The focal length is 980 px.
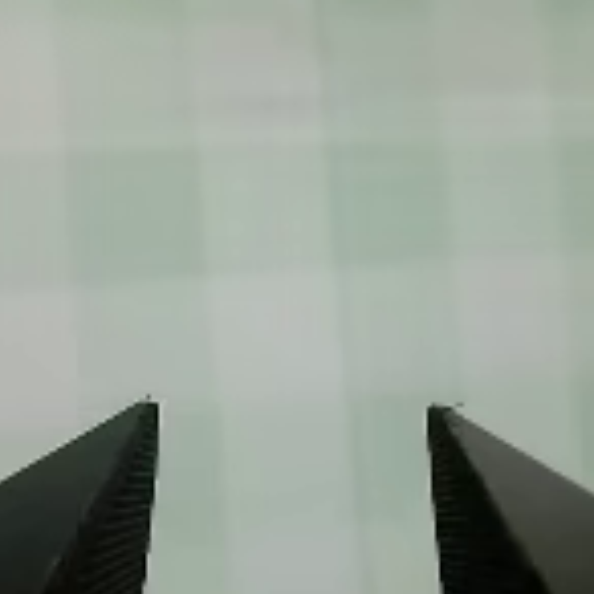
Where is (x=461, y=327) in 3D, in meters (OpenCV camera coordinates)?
(0.052, 0.010, 0.309)

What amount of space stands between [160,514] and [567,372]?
13.7 cm

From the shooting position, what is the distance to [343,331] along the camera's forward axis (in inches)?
11.77

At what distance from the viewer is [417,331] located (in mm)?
305

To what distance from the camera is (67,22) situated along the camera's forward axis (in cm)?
28.2

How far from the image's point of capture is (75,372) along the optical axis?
0.278 metres

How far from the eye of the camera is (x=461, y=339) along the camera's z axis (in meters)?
0.309

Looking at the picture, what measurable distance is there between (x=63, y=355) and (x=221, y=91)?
0.091m

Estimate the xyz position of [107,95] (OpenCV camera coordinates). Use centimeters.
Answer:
(-5.5, -5.9, 28.4)

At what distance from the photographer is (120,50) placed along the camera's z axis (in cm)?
28.6

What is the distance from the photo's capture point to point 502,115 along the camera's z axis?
1.035ft

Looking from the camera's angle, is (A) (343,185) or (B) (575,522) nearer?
(B) (575,522)

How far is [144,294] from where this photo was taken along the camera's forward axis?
0.284 m

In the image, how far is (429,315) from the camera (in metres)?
0.306

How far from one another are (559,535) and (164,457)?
0.691ft

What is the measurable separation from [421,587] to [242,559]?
0.057 meters

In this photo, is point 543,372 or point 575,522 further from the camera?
point 543,372

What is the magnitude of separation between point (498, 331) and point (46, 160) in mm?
148

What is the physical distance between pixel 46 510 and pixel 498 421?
24.1 centimetres

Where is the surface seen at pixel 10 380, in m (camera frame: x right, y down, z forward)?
(-0.080, 0.023, 0.273)

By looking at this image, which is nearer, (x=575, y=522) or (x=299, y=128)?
(x=575, y=522)
